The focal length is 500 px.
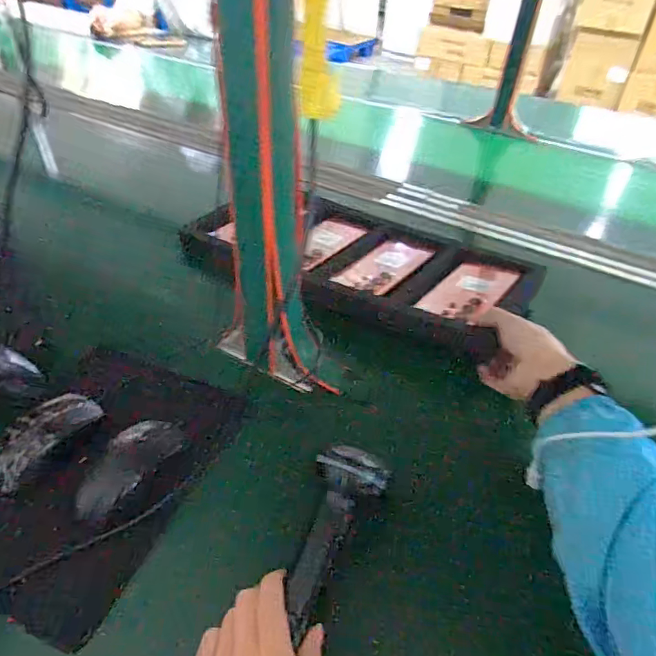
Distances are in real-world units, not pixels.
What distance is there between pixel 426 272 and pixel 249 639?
0.474 m

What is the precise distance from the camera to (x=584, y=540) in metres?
0.342

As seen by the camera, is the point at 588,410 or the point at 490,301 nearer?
the point at 588,410

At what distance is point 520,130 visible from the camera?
113.8cm

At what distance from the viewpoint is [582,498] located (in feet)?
1.151

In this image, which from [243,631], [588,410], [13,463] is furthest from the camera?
[13,463]

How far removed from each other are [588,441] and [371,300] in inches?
12.48

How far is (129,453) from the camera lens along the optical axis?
1.505 feet

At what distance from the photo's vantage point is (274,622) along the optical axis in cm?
33.2

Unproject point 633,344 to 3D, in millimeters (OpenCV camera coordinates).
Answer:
(553, 30, 896)

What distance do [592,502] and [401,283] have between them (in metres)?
0.361

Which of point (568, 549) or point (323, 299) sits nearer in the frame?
point (568, 549)

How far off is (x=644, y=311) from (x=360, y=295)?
0.564 metres

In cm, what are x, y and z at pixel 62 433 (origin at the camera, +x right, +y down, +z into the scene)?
(-24.6, 9.7, 45.8)

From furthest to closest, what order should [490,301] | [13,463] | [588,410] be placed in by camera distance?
[490,301], [13,463], [588,410]

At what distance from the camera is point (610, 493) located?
1.096 ft

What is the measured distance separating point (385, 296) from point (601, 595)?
1.271 feet

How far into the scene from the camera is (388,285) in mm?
639

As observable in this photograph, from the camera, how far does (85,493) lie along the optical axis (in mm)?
429

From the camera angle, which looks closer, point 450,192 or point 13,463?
point 13,463

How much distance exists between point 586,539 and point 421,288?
0.357 metres

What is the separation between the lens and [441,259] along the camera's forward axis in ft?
2.282

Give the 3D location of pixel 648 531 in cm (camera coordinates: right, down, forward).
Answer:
(19.8, 12.6, 30.6)
